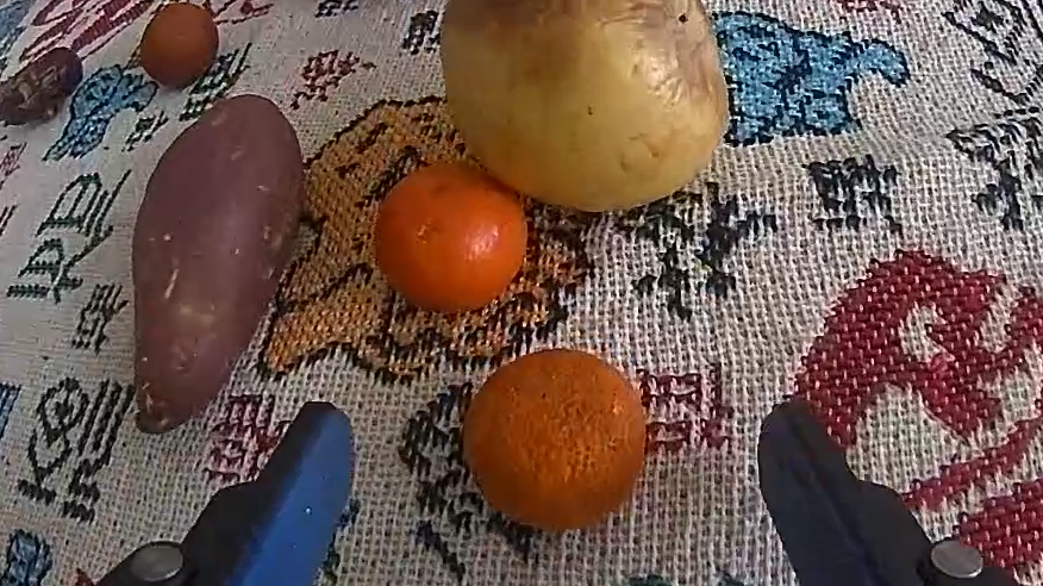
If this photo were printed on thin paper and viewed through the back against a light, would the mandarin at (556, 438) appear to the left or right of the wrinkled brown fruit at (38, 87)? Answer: left
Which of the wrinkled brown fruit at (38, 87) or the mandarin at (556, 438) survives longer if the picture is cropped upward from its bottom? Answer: the wrinkled brown fruit
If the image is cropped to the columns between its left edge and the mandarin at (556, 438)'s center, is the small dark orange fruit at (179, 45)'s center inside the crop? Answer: yes
